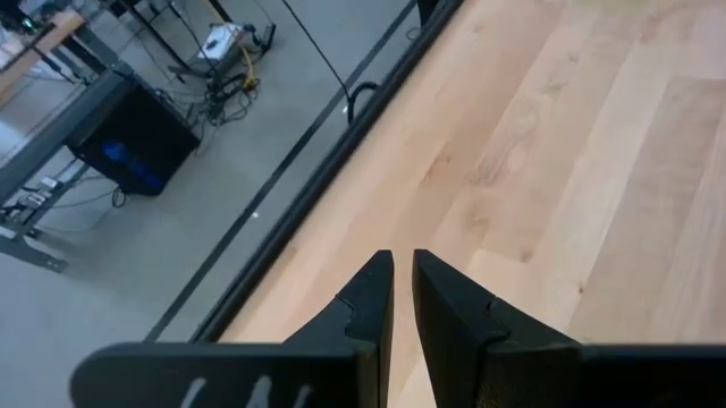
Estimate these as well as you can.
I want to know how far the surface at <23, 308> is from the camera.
I'd estimate 2076 mm.

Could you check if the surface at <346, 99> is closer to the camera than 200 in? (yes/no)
Yes

